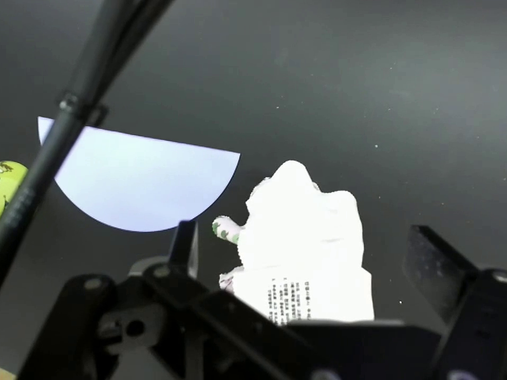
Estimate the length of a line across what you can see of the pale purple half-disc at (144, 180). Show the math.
Real span ≈ 12.0 cm
Endpoints: (136, 231), (152, 138)
Span in pixels = sqrt((152 - 136)^2 + (231 - 138)^2) = 94 px
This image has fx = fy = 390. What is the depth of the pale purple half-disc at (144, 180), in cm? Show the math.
Distance from the camera = focal length * real span / span in pixels = 390 * 12.0 / 94 = 49.8 cm
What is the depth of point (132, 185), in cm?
48.7
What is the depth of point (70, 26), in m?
0.467
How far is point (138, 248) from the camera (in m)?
0.501
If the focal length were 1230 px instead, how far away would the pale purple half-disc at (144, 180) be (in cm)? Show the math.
Distance from the camera = focal length * real span / span in pixels = 1230 * 12.0 / 94 = 157.0 cm
